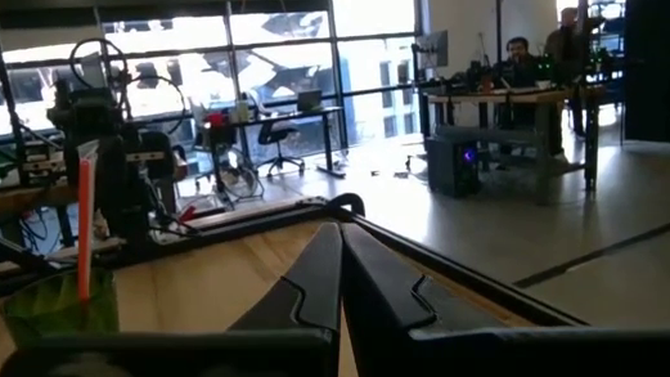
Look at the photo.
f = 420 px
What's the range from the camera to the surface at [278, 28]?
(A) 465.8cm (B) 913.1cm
A
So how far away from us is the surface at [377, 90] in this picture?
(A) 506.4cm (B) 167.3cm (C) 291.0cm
A
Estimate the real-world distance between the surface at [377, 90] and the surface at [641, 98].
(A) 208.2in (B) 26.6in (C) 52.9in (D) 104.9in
D
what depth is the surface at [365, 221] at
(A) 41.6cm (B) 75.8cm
B
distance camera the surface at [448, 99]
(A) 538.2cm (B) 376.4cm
B
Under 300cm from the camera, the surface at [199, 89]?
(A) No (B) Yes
A
